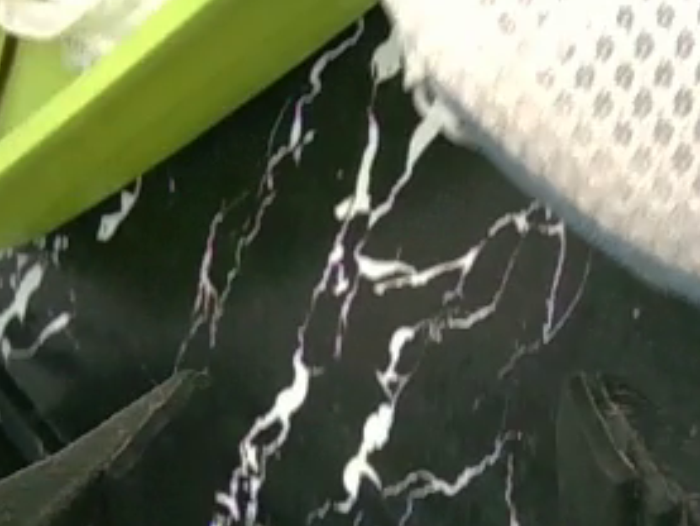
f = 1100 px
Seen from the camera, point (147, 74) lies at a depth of 0.284 m.
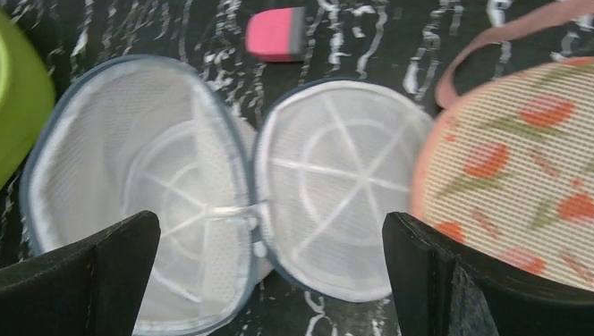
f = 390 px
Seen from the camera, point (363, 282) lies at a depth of 0.258 m.
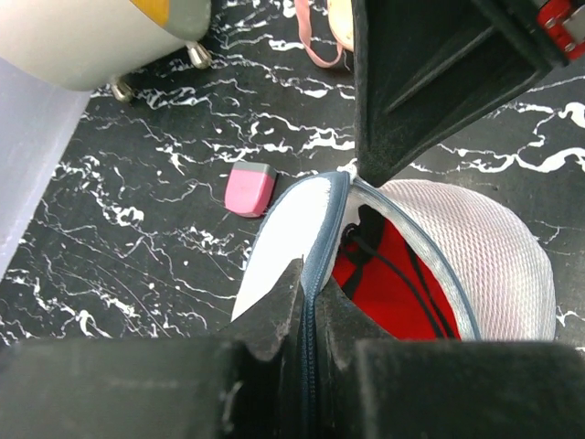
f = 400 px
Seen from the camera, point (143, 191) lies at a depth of 0.483 m.
